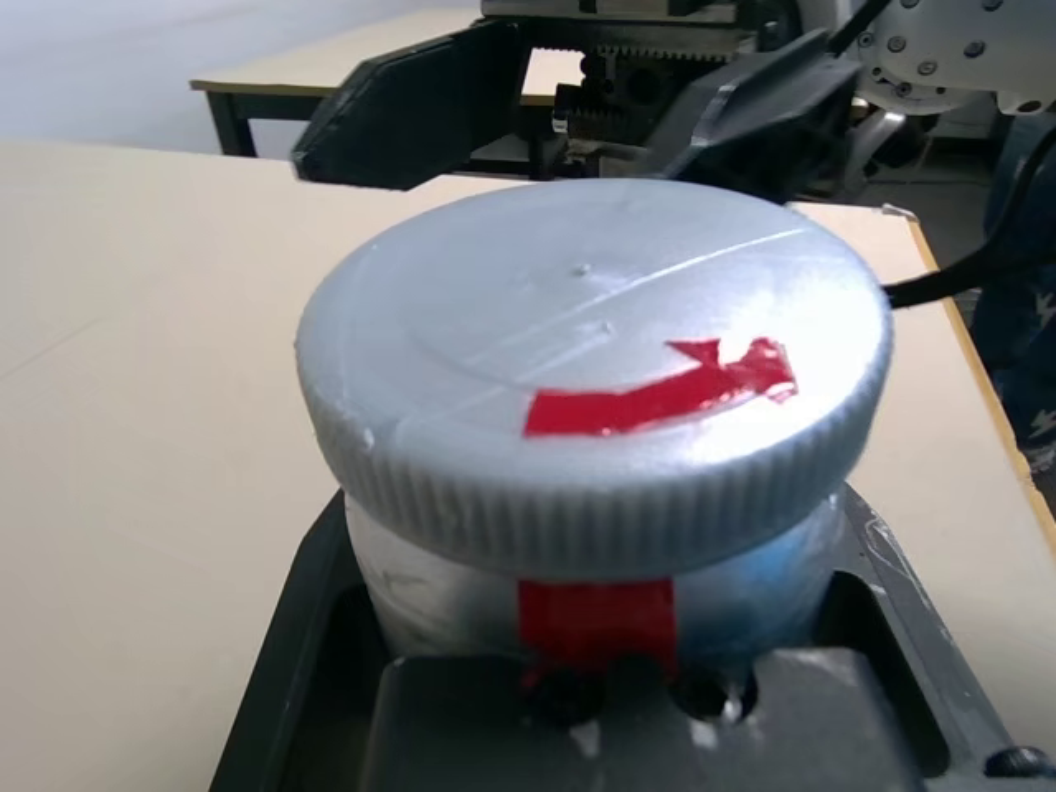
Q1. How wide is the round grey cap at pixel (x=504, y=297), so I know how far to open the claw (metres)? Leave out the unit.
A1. 0.057

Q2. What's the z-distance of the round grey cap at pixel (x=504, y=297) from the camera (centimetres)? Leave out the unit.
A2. 7.4

